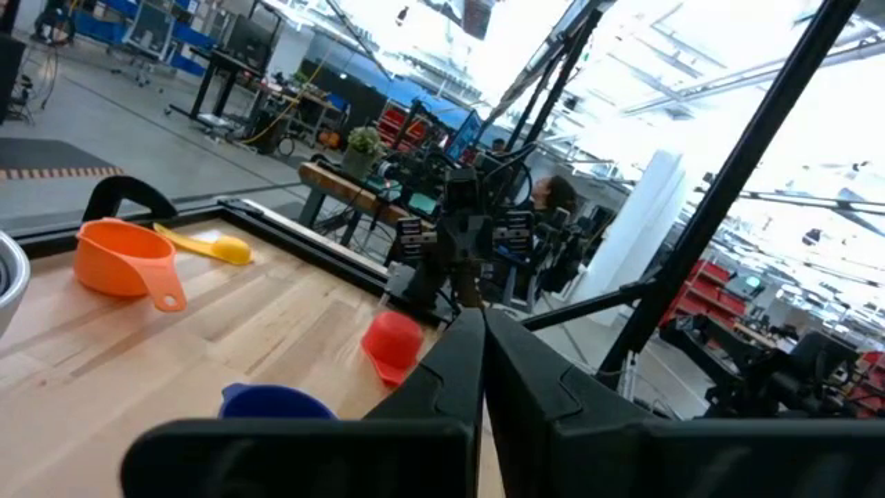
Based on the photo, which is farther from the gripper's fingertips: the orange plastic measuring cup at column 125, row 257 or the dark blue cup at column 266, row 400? orange plastic measuring cup
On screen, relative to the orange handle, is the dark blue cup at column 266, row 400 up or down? down
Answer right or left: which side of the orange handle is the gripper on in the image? right
